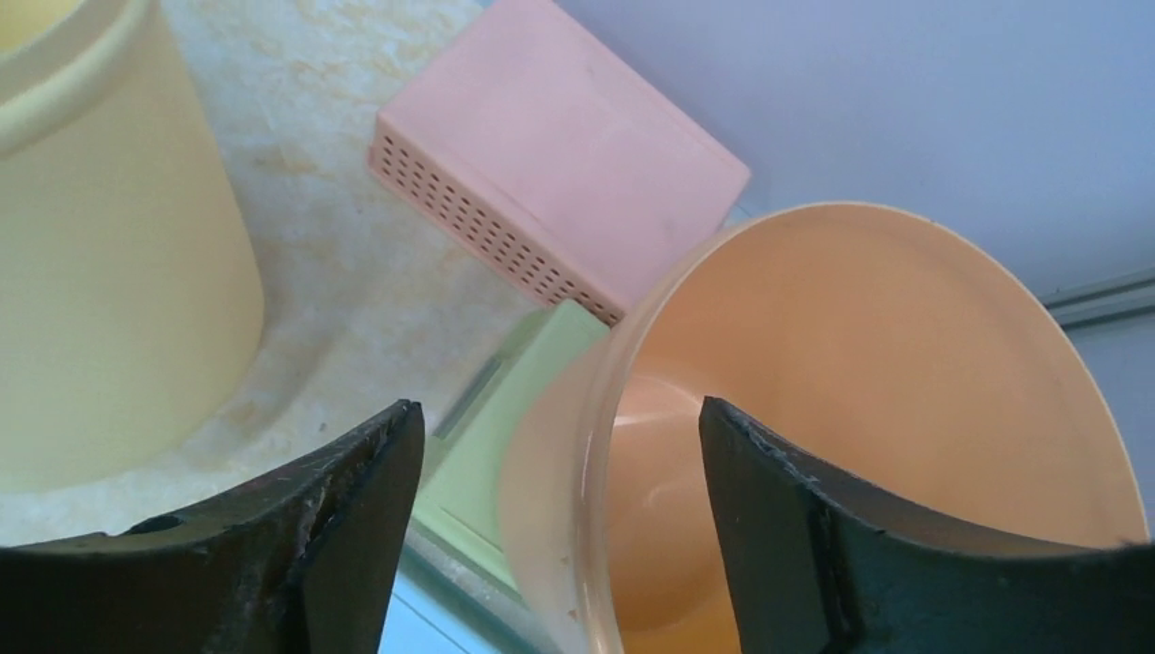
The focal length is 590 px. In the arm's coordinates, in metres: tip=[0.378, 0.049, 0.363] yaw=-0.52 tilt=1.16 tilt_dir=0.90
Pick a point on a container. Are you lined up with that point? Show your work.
Container: at (884, 348)
Spot straight below the gripper: (423, 465)
Error right in the picture ≈ 0.189 m
Error up in the picture ≈ 0.048 m
Picture right, in the arm's axes = (cos(yaw), sin(yaw)) = (cos(-0.52), sin(-0.52)) = (0.868, -0.497)
Picture up, in the arm's axes = (-sin(yaw), cos(yaw)) = (0.497, 0.868)
Move = error right · picture right + error up · picture up = 0.189 · (0.868, -0.497) + 0.048 · (0.497, 0.868) = (0.188, -0.052) m
New position = tip + move = (0.378, 0.049) + (0.188, -0.052) = (0.566, -0.003) m
Distance to move = √(0.188² + (-0.052)²) = 0.195 m
Lined up (within 0.02 m)? 0.195 ≥ 0.02, so no
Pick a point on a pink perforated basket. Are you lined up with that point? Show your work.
Pink perforated basket: at (542, 156)
Spot straight below the gripper: (423, 465)
Error right in the picture ≈ 0.067 m
Error up in the picture ≈ 0.238 m
Picture right, in the arm's axes = (cos(yaw), sin(yaw)) = (cos(-0.52), sin(-0.52)) = (0.868, -0.497)
Picture up, in the arm's axes = (-sin(yaw), cos(yaw)) = (0.497, 0.868)
Move = error right · picture right + error up · picture up = 0.067 · (0.868, -0.497) + 0.238 · (0.497, 0.868) = (0.176, 0.173) m
New position = tip + move = (0.378, 0.049) + (0.176, 0.173) = (0.554, 0.222) m
Distance to move = √(0.176² + 0.173²) = 0.247 m
Lined up (within 0.02 m)? 0.247 ≥ 0.02, so no
